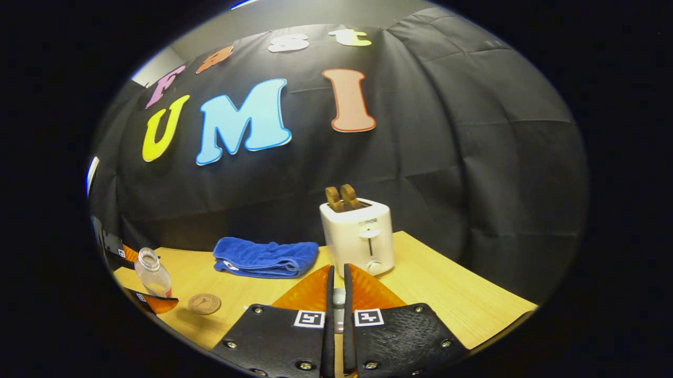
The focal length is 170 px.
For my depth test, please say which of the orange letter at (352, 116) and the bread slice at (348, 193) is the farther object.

orange letter

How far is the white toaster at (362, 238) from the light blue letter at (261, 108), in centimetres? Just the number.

50.4

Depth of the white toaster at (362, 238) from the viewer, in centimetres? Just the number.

29.1

